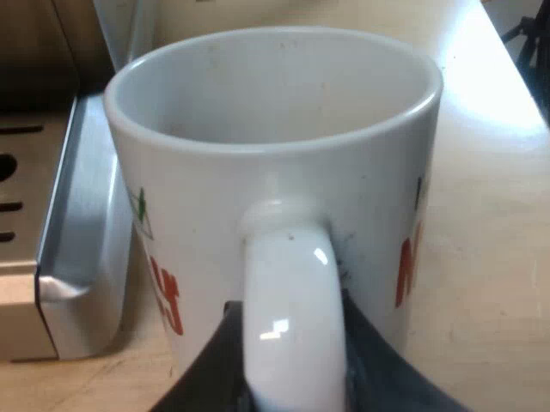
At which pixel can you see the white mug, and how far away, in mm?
(275, 112), 176 mm

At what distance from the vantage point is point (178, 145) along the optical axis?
110 millimetres

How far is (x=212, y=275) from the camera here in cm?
13.0

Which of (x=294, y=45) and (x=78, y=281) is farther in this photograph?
(x=78, y=281)

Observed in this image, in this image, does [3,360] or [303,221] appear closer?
[303,221]

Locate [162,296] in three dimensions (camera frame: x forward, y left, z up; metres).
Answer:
(0.149, 0.034, -0.023)

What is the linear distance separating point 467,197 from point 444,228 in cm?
2.9

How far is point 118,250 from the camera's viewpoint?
24.3 cm

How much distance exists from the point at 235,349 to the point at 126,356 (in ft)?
0.607

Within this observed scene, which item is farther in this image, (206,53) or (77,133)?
(77,133)

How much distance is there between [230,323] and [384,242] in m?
0.059

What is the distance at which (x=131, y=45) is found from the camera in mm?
310

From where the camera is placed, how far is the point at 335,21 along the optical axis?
0.421 meters

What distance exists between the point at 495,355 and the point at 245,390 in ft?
0.676

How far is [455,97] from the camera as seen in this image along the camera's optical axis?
0.365 metres

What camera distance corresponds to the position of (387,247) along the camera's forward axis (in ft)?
0.457

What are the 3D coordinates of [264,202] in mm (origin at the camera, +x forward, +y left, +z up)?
(114, 4, 3)

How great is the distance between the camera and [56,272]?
0.217 metres
